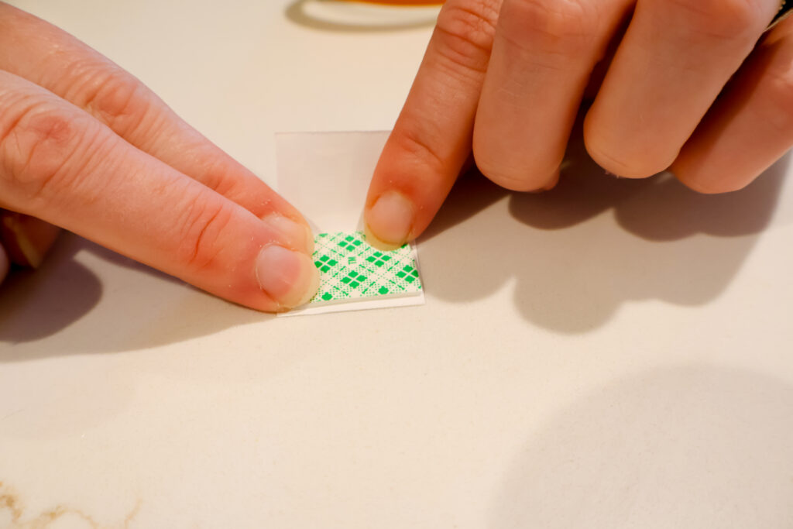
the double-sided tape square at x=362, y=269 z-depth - 11.4 centimetres
